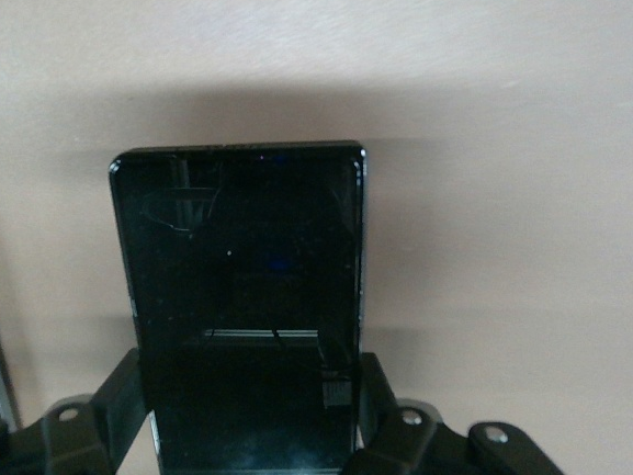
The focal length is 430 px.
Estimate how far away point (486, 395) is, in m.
0.164
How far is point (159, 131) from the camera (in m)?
0.141
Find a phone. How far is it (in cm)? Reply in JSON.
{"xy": [241, 236], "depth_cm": 11.7}
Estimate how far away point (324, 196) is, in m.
0.114
